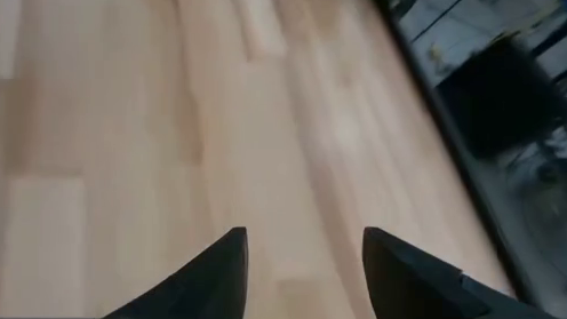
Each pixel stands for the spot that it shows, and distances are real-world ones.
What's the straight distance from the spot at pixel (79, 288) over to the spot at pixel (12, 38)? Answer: About 202 mm.
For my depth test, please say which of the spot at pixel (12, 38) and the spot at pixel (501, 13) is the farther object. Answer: The spot at pixel (501, 13).
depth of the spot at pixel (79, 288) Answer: About 219 mm.
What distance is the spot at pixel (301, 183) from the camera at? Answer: About 367 mm.
